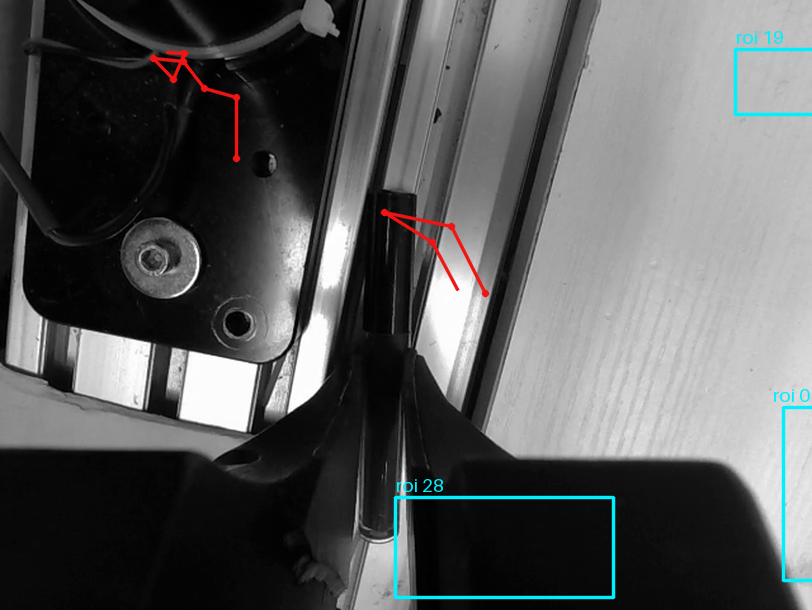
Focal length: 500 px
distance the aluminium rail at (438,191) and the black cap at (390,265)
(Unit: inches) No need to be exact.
1
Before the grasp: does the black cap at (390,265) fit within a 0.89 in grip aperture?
Yep
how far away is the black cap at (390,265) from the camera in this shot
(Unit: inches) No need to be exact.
5
